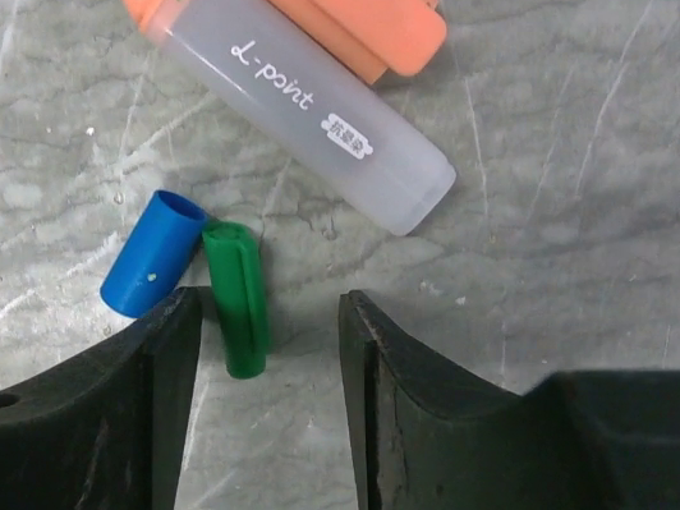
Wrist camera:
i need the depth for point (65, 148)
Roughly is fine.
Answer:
approx. 135 millimetres
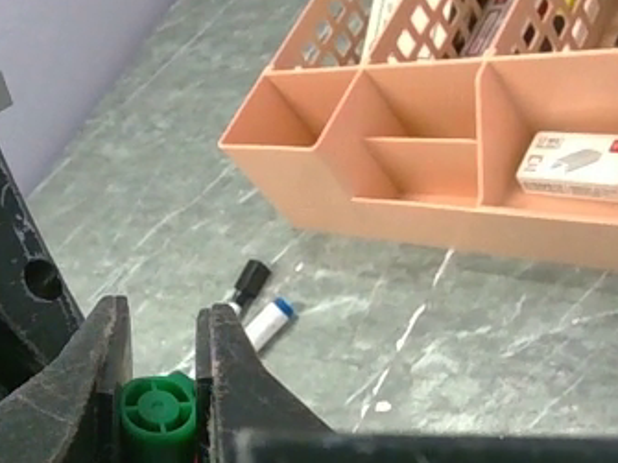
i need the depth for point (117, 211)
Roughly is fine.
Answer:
approx. 698 millimetres
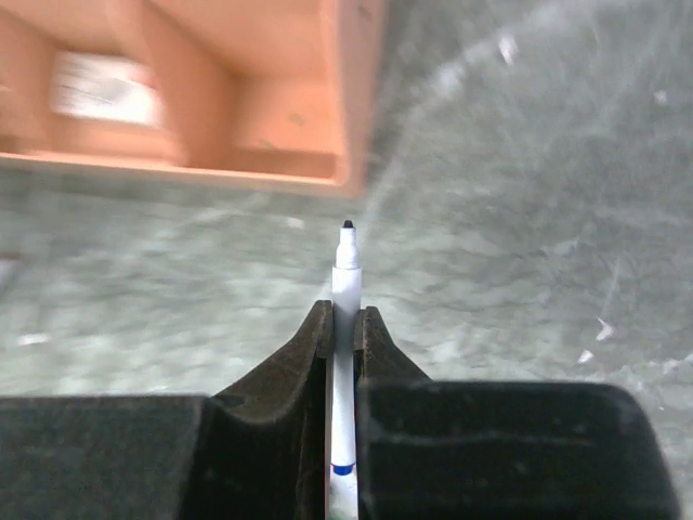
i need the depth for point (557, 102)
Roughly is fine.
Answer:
approx. 226 millimetres
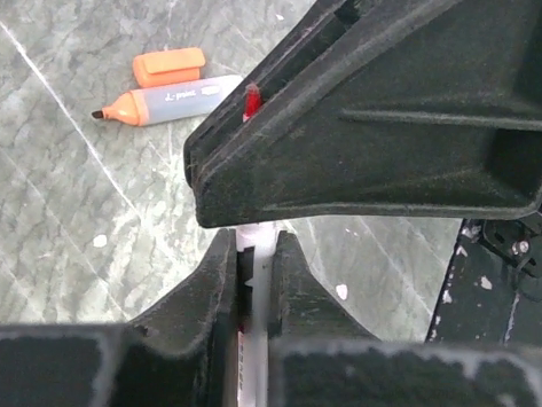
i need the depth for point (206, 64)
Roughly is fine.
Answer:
approx. 351 millimetres
